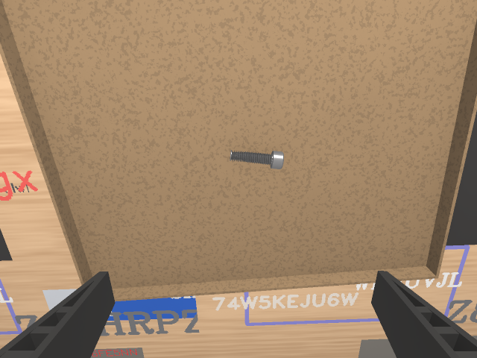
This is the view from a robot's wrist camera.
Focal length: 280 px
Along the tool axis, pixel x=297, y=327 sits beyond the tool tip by 125mm.
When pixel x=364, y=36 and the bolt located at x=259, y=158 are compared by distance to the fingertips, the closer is the bolt located at x=259, y=158.
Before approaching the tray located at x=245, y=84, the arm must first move 2mm right and 55mm up.
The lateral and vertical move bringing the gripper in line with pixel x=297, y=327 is 54mm right and 163mm down.
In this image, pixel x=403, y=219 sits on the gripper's right.
